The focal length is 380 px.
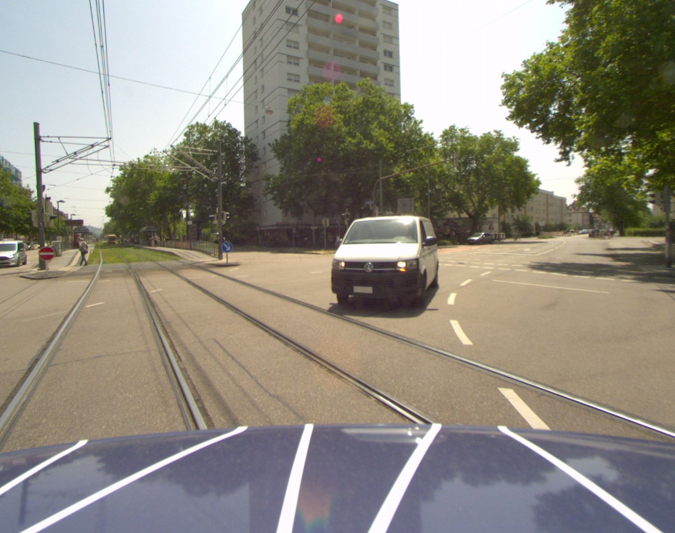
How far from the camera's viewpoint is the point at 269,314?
793 cm

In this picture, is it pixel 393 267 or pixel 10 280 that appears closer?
pixel 393 267

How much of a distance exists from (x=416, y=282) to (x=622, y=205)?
93.4 meters

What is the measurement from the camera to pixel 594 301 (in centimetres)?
902

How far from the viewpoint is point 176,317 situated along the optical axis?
770 centimetres

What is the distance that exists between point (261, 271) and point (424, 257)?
994 cm

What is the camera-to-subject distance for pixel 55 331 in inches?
265

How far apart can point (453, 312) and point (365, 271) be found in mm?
1925

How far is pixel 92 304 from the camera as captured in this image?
9.39 metres

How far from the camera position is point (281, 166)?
59442 mm

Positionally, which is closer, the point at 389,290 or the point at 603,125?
the point at 389,290

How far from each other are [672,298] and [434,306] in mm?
5673

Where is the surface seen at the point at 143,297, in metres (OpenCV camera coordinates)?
(-5.55, 0.88, 10.43)

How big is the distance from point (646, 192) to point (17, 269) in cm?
5763

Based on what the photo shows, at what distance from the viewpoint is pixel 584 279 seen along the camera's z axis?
1282 centimetres

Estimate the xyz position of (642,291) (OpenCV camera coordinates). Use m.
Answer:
(7.82, 0.60, 10.46)

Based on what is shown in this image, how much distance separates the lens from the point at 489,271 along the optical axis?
1532 centimetres

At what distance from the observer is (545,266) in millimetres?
17325

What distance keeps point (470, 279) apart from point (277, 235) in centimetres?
4393

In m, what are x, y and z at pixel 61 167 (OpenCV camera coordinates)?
(-15.41, -5.47, 19.42)

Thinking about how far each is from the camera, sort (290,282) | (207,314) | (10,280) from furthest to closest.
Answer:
(10,280) → (290,282) → (207,314)

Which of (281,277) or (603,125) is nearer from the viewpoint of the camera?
(281,277)

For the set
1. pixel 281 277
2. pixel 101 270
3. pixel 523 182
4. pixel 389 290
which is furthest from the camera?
pixel 523 182
